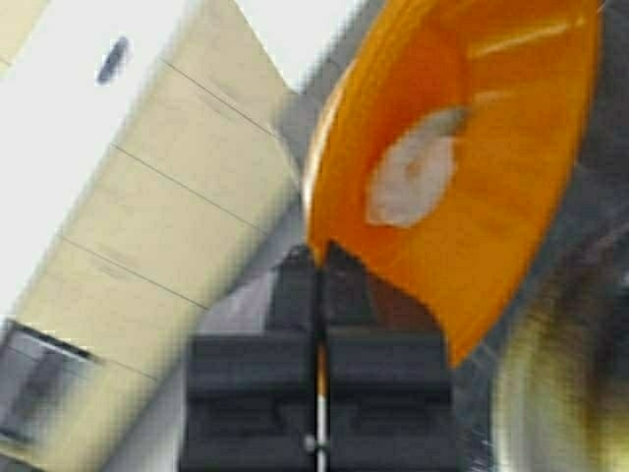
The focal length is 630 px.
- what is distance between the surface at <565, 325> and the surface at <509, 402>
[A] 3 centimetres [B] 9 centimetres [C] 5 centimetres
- C
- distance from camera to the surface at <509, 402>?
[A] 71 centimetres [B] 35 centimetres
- B
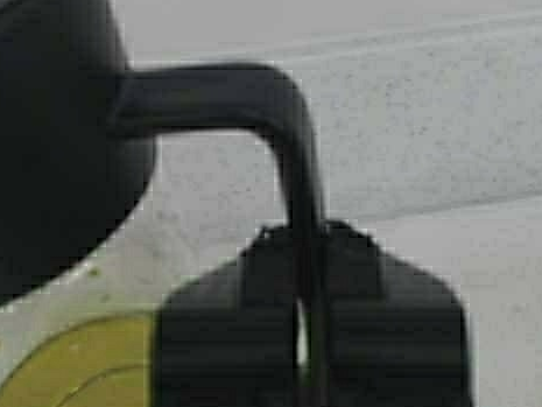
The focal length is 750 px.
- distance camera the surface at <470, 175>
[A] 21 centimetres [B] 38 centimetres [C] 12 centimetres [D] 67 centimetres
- B
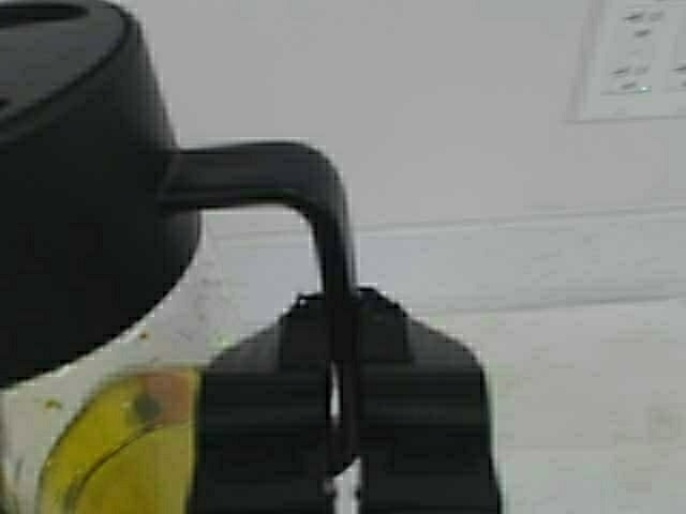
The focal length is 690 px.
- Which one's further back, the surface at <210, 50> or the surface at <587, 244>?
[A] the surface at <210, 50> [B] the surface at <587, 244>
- B
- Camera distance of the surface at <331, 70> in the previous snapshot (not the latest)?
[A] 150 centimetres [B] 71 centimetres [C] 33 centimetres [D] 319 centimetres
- C
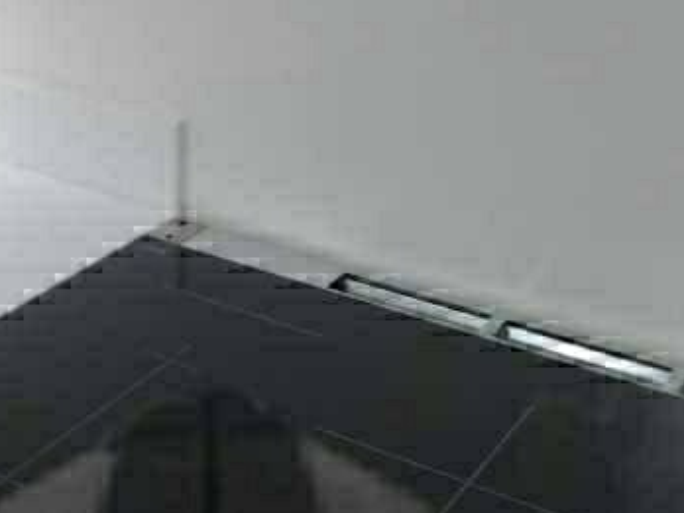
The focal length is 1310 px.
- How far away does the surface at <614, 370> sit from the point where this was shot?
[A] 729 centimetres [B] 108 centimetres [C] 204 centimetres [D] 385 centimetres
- B
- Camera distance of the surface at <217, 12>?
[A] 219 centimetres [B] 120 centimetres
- B
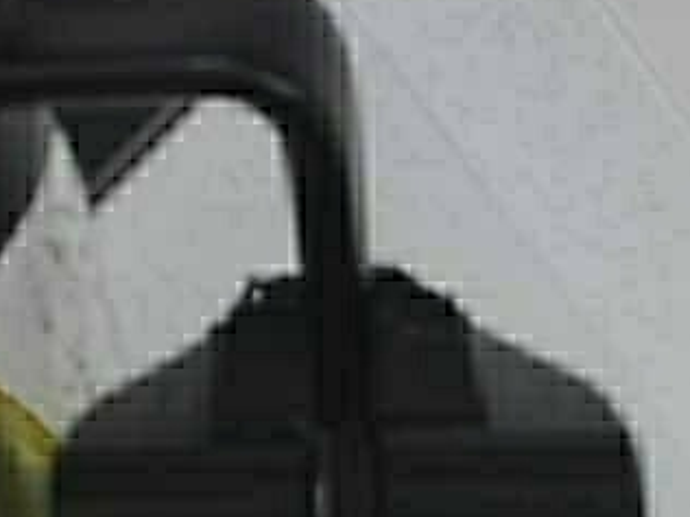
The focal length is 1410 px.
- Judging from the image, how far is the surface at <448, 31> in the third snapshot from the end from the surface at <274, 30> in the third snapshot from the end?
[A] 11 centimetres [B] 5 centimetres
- A
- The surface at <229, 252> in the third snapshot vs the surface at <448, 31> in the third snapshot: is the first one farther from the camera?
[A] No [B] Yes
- B
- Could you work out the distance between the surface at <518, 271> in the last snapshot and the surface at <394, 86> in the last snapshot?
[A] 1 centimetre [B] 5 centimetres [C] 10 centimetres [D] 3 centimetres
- C
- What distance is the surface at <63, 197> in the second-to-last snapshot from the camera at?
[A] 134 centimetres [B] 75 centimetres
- A
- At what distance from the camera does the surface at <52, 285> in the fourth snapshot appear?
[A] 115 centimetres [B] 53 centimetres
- A
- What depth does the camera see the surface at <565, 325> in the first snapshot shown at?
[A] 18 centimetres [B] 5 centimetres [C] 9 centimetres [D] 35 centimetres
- D
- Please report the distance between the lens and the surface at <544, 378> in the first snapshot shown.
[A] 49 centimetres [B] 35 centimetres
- B
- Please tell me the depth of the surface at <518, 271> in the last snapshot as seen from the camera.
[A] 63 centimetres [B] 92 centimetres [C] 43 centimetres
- A
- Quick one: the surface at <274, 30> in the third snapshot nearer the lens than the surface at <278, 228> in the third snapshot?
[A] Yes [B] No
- A
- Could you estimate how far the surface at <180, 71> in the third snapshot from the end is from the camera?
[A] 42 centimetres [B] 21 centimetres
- A
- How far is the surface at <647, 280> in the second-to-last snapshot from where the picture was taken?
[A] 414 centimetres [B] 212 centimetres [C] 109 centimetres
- C
